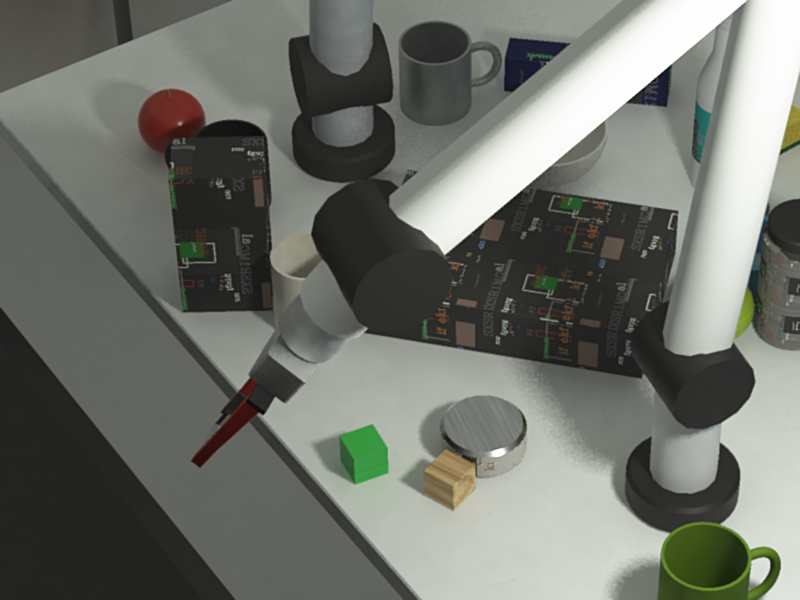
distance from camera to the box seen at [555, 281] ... 2.57 metres
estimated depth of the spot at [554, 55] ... 2.87 metres
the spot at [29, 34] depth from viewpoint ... 4.52 metres
